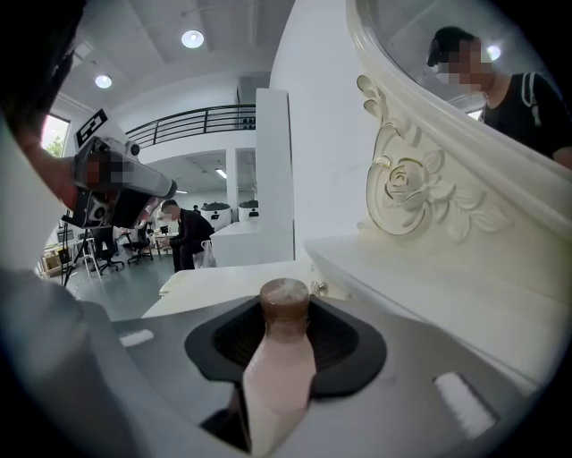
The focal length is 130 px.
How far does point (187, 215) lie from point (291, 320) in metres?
1.796

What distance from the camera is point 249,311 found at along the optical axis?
0.266 ft

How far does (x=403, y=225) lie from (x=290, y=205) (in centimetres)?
82.3

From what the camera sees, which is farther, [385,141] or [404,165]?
[385,141]

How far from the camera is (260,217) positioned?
932mm

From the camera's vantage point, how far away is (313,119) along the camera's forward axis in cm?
47.1

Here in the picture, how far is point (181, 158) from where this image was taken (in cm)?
262.3

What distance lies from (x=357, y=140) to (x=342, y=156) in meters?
0.069

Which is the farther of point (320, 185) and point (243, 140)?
point (243, 140)

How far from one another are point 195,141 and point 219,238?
302.5 centimetres

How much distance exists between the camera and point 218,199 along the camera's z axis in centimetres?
473.4

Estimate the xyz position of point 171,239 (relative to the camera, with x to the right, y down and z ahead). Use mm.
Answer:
(-1354, 128, 1314)

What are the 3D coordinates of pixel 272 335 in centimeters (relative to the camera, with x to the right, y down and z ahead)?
(-1.1, 8.8, 9.3)

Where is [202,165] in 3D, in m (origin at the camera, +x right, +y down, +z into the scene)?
(-2.377, -1.788, 3.299)

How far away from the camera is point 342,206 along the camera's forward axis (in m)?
0.349

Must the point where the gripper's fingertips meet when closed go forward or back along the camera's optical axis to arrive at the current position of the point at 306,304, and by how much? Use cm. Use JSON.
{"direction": "back", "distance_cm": 1.9}

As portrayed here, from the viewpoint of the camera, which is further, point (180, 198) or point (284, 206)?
point (180, 198)

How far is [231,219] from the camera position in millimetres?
2267

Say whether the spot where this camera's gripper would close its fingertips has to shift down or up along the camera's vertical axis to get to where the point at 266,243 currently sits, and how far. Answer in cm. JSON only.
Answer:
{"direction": "down", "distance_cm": 5.8}

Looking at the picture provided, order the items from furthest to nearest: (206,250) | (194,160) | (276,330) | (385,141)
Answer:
(194,160)
(206,250)
(385,141)
(276,330)

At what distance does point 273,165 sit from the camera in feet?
2.922

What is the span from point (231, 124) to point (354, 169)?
3.545 metres

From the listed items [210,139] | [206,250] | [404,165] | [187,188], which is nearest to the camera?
[404,165]

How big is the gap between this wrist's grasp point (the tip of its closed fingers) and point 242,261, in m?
0.935

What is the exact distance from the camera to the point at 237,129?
2.638m

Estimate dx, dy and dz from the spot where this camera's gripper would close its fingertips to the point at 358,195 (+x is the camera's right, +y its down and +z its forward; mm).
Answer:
(170, -127, 169)

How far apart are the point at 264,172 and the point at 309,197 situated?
0.441 m
